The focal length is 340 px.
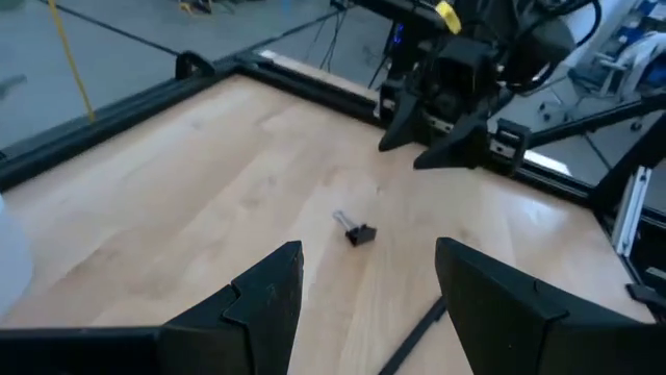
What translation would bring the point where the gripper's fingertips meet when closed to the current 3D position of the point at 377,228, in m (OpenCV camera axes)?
(0.041, 0.027, 0.307)

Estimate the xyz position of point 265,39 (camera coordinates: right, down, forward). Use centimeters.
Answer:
(-73.1, -158.7, 351.0)

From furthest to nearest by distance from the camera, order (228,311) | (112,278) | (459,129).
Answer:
(459,129) > (112,278) > (228,311)

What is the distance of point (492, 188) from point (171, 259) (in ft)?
1.660

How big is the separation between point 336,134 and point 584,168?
3.217 metres

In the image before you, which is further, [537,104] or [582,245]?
[537,104]

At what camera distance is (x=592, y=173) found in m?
2.898

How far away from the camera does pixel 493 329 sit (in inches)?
2.87

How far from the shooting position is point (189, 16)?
136.33 inches

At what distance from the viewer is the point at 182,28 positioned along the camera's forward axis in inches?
124.11

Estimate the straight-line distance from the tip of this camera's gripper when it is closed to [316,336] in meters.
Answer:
0.208

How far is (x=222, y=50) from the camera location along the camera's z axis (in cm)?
298.4

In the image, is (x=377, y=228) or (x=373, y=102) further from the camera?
(x=373, y=102)

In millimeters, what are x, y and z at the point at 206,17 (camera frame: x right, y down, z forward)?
(-1382, -1856, 3574)

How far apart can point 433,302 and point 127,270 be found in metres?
0.292

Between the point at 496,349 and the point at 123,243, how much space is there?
326 millimetres

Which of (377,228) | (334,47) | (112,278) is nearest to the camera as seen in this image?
(112,278)

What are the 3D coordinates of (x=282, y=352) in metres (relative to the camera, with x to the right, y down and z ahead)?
(-0.013, 0.039, 0.081)

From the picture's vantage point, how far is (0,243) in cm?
22.1

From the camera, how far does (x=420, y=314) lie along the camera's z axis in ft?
1.097

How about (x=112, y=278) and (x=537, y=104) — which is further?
(x=537, y=104)

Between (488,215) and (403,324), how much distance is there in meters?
0.267

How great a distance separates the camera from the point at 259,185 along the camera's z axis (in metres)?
0.419

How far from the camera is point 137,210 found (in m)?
0.337

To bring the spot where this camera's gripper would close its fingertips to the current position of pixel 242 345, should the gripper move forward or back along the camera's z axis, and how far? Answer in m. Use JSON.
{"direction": "back", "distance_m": 0.051}

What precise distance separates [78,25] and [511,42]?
3386 millimetres

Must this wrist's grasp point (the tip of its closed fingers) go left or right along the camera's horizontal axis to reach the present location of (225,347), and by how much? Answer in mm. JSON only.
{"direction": "left", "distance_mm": 27}
